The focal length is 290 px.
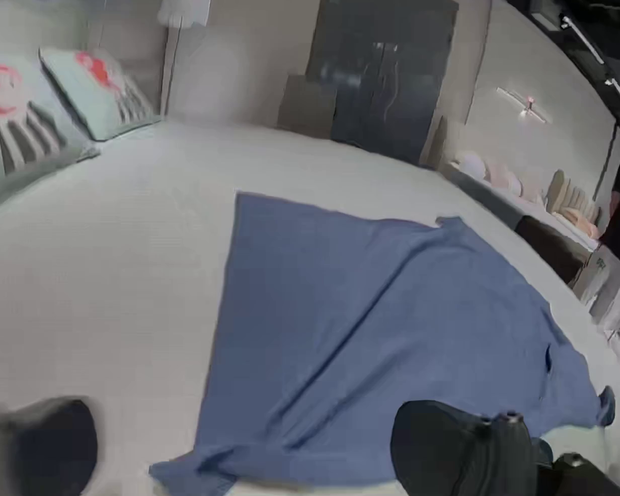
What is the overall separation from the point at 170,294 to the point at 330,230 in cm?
27.9

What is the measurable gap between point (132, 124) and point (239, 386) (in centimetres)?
97.4

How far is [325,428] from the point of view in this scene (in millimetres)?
191

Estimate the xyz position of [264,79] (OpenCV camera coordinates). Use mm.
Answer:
(-360, -1627, 2443)

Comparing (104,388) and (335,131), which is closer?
(104,388)

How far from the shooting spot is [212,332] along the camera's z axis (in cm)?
23.8

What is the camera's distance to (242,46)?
2.234 meters

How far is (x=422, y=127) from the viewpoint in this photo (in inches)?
115.44

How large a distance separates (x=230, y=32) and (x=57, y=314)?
2902mm

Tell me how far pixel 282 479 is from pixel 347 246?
33.7 centimetres

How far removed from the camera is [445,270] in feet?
1.521

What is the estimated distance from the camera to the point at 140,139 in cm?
74.0

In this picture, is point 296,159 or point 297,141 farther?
point 297,141

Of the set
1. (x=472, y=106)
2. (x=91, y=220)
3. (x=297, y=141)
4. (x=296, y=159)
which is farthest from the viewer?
(x=472, y=106)

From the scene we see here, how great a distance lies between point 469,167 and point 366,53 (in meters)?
1.517

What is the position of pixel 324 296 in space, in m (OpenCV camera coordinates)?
(0.017, 0.055, 0.327)

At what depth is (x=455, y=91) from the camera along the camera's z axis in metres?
2.720

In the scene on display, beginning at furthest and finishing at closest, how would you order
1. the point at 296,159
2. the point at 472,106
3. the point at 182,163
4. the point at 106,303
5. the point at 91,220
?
1. the point at 472,106
2. the point at 296,159
3. the point at 182,163
4. the point at 91,220
5. the point at 106,303

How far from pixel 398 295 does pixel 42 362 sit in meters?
0.398

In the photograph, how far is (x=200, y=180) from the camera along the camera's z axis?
535 millimetres

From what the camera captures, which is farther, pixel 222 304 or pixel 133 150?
pixel 133 150

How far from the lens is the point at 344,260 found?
0.402 meters

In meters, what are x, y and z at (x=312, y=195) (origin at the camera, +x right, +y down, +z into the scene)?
(0.008, -0.110, 0.601)
